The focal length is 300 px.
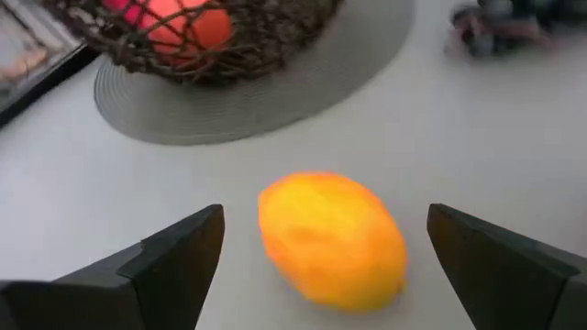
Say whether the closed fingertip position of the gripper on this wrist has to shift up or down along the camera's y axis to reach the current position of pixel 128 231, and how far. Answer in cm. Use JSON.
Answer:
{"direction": "down", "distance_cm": 2.5}

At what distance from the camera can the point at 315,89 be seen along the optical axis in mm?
254

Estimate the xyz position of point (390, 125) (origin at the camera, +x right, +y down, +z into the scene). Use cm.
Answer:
(6.8, -3.1, 21.4)

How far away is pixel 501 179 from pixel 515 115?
0.055 metres

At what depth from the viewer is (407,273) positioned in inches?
6.01

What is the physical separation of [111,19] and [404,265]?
0.226 meters

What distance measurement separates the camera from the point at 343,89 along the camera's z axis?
24.6 cm

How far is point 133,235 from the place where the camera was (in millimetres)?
204

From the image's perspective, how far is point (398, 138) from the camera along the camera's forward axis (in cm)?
20.5

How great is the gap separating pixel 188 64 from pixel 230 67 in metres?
0.034

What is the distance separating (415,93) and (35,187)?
1.078 ft

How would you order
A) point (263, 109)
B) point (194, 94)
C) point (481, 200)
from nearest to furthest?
point (481, 200), point (263, 109), point (194, 94)

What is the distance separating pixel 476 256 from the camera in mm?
79

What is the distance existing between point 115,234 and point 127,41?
13.8cm

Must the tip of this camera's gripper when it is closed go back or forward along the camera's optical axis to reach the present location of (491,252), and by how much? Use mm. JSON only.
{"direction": "back", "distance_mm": 36}

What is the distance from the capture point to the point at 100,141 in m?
0.275

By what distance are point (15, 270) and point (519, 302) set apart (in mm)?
287

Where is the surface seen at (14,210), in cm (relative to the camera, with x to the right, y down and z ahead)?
(-23.4, 3.5, 24.4)

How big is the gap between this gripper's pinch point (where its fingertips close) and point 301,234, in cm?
2.0

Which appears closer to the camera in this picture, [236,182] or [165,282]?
[165,282]

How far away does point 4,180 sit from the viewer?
10.69 inches

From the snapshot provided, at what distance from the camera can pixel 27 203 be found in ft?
0.807

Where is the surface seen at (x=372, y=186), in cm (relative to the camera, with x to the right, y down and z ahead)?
(4.8, 1.2, 18.7)

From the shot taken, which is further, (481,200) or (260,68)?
(260,68)

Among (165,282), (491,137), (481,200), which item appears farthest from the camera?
(491,137)

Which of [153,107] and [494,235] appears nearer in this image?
[494,235]

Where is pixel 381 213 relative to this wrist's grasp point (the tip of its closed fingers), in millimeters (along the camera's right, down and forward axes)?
(27, 1, 20)
